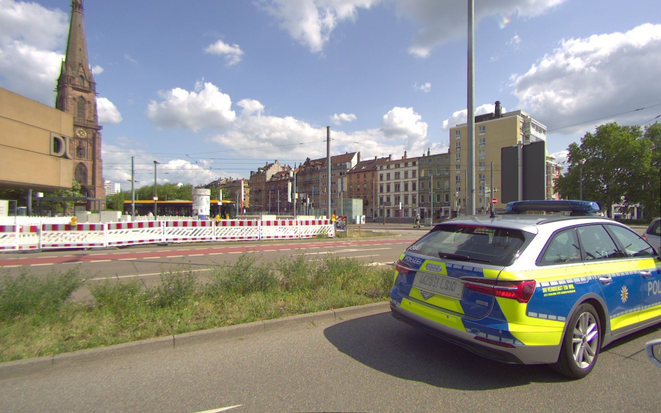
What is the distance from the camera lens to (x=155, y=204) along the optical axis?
39454mm

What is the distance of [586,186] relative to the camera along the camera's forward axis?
232 feet

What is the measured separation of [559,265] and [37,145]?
2605cm

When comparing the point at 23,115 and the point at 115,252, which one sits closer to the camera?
the point at 115,252

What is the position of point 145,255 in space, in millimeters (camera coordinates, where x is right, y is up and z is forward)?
(-6166, -1469, 11124)

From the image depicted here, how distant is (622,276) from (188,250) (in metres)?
12.4

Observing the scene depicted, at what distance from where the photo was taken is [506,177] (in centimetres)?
975

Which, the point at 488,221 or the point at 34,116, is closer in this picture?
the point at 488,221

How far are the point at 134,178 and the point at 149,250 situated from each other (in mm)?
27530

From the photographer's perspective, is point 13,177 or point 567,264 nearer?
point 567,264

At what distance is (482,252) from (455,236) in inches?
44.1

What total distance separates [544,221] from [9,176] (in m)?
24.6

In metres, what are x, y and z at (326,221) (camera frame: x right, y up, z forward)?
(-0.37, -0.67, 18.99)

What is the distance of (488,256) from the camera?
349 centimetres

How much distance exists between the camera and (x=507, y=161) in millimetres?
9777

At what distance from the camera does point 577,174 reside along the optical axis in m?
67.5

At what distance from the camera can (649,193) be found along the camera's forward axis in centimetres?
7023

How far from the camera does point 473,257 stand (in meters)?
3.42

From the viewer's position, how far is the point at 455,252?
3.59 m

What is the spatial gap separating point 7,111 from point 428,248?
23982 mm

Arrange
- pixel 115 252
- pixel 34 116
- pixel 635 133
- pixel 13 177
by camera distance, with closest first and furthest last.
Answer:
1. pixel 115 252
2. pixel 13 177
3. pixel 34 116
4. pixel 635 133

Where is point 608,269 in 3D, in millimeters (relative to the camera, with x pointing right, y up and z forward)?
(2829, -595, 3486)

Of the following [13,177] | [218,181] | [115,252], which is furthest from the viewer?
[218,181]
